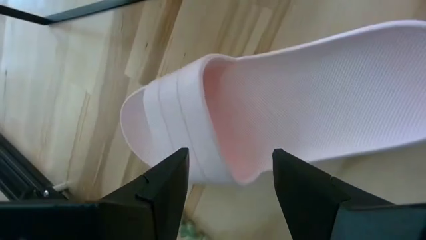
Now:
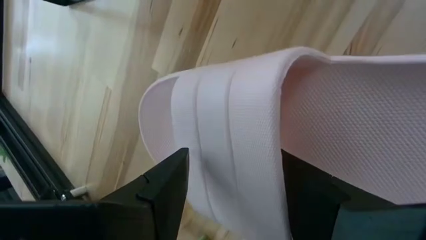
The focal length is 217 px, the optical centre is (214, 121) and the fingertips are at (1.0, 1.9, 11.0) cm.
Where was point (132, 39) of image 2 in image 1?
[107, 51]
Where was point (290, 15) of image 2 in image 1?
[220, 30]
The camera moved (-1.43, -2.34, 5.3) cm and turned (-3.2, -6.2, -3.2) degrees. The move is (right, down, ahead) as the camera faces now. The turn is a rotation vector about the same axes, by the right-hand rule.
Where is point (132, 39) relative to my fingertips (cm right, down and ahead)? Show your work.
Same point in image 1: (107, 51)
Lens distortion: small
With the camera's turn undone = (107, 51) rotated by (3.2, 6.2, 3.2) degrees = (137, 36)
Disparity in x = 137 - 132 = 5 px, too small to triangulate
Depth by eye ≈ 20.1 cm
Right of the camera = (x - centre x) * depth / focal length = (132 - 214) * 20.1 / 217 = -7.6 cm
Down from the camera = (y - centre y) * depth / focal length = (39 - 121) * 20.1 / 217 = -7.6 cm
Offset = (right, down, depth) - fingertips = (-7.6, -7.6, 20.1) - (1.0, 1.9, 11.0) = (-8.6, -9.5, 9.1) cm
Between the fingers? no
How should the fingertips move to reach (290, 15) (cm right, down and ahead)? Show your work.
Same point in image 1: (220, 30)
Lens distortion: small
With the camera's turn undone = (220, 30) rotated by (3.2, 6.2, 3.2) degrees = (250, 16)
Disparity in x = 250 - 290 = -40 px
Pixels from centre = 250 - 214 = 36 px
Depth = (focal length * move right - pixels from centre * move ahead) / disparity = (217 * (-1.43) - 36 * 5.3) / (-40) = (-310.31 - 190.8) / (-40) = -501.11 / (-40) = 12.5 cm
Right of the camera = (x - centre x) * depth / focal length = (290 - 214) * 12.5 / 217 = 4.4 cm
Down from the camera = (y - centre y) * depth / focal length = (15 - 121) * 12.5 / 217 = -6.1 cm
Offset = (right, down, depth) - fingertips = (4.4, -6.1, 12.5) - (1.0, 1.9, 11.0) = (3.4, -8.0, 1.5) cm
Between the fingers? no
